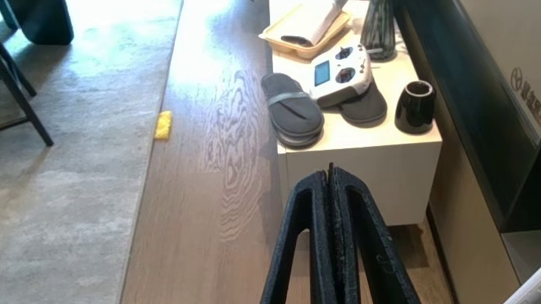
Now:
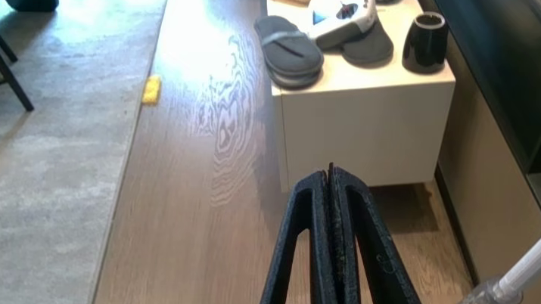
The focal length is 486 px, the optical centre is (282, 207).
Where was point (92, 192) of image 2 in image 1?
[110, 227]
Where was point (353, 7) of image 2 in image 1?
[351, 71]
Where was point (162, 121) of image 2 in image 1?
[173, 157]
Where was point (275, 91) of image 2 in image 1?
[280, 148]
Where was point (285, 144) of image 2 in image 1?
[289, 193]
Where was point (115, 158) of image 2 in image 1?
[130, 194]
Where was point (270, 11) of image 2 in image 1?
[275, 67]
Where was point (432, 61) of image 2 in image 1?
[421, 122]
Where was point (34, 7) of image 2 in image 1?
[50, 40]
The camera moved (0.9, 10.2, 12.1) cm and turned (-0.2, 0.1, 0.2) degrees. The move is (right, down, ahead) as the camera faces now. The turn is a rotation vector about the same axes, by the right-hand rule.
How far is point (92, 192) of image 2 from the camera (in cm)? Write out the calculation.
Match in image 1: (110, 227)
Lens distortion: small
Corrected for the turn = (110, 227) rotated by (0.2, -0.1, -0.2) degrees = (109, 226)
Disparity in y = 226 - 192 = 34 px
Pixels from centre = 226 - 207 = 19 px
Depth = (focal length * move down - pixels from centre * move ahead) / disparity = (486 * 10.2 - 19 * 12.1) / 34 = (4957.2 - 229.9) / 34 = 4727.3 / 34 = 139.0 cm
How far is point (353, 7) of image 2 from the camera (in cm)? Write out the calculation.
Match in image 1: (351, 71)
Lens distortion: small
Corrected for the turn = (351, 71) rotated by (0.2, -0.1, -0.2) degrees = (350, 69)
Disparity in y = 69 - 7 = 62 px
Pixels from centre = 69 - 207 = -138 px
Depth = (focal length * move down - pixels from centre * move ahead) / disparity = (486 * 10.2 - (-138) * 12.1) / 62 = (4957.2 - (-1669.8)) / 62 = 6627 / 62 = 106.9 cm
